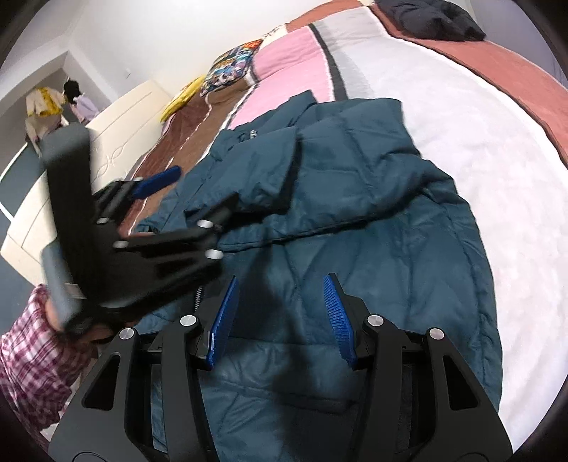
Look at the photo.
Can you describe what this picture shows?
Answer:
A black hand-held gripper is held over a dark patterned garment spread out on a bed with striped bedding.
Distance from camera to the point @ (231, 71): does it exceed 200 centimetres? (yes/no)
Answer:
no
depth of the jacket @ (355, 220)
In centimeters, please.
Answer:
The jacket @ (355, 220) appears at a camera distance of 18.1 centimetres.
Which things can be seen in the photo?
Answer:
A black gripper, a hand in a plaid sleeve, a dark patterned garment, striped bedding, a dark bundle of cloth and some hanging clothes.
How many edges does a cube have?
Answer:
Twelve edges
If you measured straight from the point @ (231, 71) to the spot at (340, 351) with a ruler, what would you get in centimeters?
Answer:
The 3D distance between the point @ (231, 71) and the spot at (340, 351) comes to 125.3 centimetres.
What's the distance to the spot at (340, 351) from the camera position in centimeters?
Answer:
The spot at (340, 351) is at a depth of 7.7 centimetres.
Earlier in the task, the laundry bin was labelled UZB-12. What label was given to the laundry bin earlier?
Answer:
UZB-12
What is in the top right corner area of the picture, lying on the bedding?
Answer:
A dark bundle of cloth
